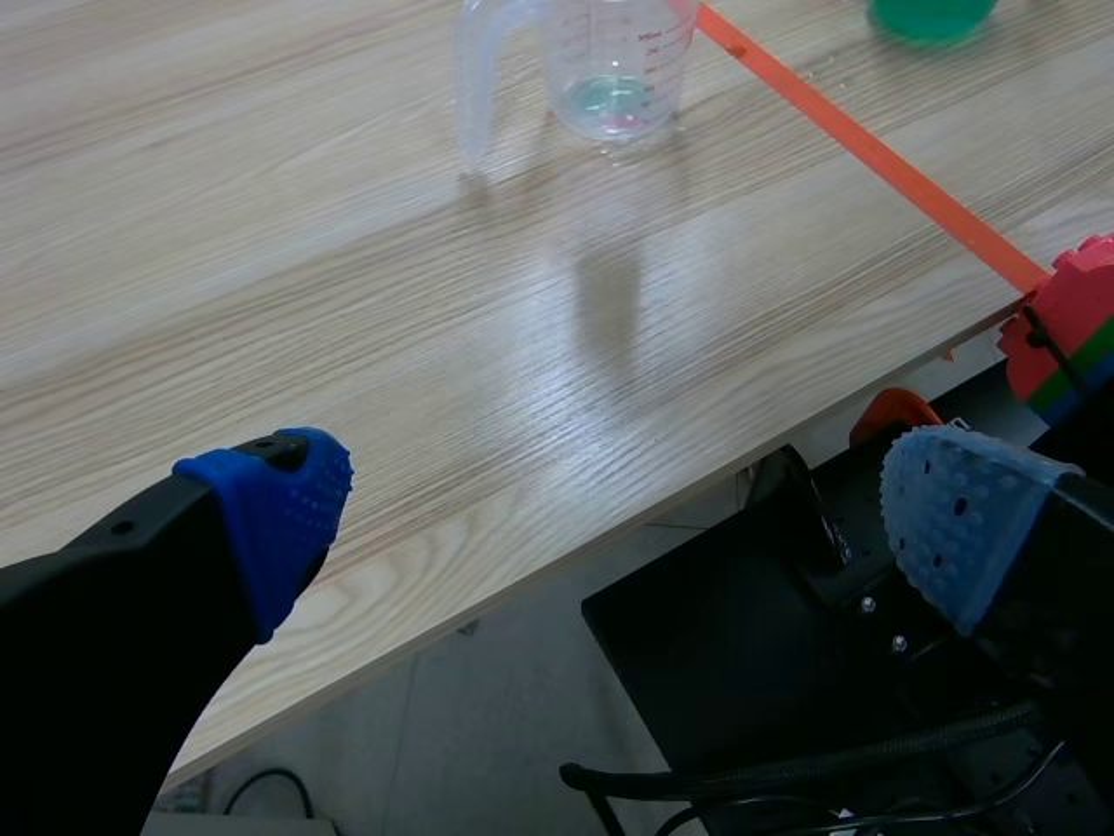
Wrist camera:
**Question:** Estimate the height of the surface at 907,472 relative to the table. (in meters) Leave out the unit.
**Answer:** 0.155

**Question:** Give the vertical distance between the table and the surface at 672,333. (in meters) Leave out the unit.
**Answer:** 0.000

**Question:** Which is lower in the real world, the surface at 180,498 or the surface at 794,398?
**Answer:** surface at 794,398

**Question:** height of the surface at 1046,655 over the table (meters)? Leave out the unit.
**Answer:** 0.164

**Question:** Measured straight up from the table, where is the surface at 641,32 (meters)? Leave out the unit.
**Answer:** 0.064

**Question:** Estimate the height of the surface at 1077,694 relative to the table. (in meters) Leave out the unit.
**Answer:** 0.165

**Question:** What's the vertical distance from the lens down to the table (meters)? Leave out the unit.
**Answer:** 0.254

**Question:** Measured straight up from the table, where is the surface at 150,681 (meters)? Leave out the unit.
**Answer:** 0.176

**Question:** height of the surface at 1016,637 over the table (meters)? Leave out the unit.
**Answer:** 0.161

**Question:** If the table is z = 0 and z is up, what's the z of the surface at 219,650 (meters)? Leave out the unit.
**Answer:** 0.165

